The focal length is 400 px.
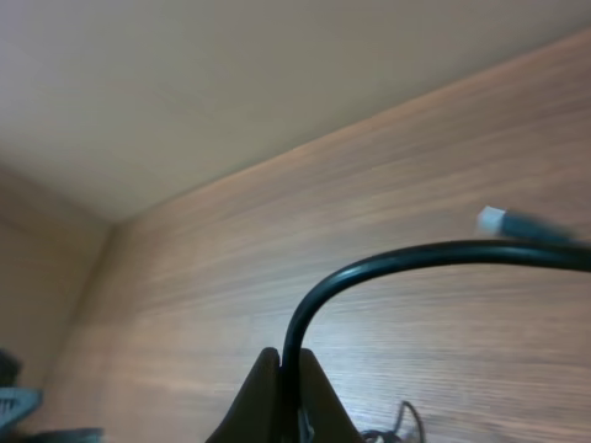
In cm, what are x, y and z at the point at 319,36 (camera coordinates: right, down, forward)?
(2.9, -22.4, 48.0)

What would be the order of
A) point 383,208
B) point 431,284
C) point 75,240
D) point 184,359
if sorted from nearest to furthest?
point 431,284, point 383,208, point 184,359, point 75,240

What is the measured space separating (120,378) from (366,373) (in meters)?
0.469

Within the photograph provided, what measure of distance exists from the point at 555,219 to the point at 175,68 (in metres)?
0.496

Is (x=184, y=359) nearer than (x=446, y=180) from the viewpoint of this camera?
No

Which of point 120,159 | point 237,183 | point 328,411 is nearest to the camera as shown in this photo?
point 328,411

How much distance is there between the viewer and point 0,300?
825mm

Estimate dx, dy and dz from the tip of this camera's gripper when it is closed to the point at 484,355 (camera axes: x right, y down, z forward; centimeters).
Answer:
(15.3, 7.2, 22.6)

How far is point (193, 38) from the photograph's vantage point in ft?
1.675

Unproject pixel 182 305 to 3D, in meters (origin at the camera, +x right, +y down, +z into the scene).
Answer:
(-0.181, 0.136, 0.639)

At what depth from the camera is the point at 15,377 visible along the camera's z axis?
0.396 metres

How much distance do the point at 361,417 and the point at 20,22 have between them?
0.651 m

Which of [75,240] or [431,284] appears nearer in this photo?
[431,284]

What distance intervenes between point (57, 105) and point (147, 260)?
327 mm

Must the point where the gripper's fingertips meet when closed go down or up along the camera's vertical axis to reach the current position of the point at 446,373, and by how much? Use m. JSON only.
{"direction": "down", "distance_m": 0.092}

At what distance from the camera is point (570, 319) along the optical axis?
11.61 inches

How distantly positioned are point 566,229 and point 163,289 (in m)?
0.605

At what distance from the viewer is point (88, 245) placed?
0.976 meters

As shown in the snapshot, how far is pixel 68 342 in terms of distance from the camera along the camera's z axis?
863 mm

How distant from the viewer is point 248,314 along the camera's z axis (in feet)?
1.729

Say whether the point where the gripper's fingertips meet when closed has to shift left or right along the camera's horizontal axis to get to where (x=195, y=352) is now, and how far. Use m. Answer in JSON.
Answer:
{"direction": "left", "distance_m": 0.140}

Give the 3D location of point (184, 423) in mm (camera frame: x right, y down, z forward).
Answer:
(-142, 258, 504)

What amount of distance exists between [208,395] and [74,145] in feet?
1.818

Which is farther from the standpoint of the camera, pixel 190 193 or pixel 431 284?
pixel 190 193

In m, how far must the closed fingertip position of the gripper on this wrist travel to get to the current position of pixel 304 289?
0.391

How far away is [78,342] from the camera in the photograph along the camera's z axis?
0.829 meters

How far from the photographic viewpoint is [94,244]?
0.989 metres
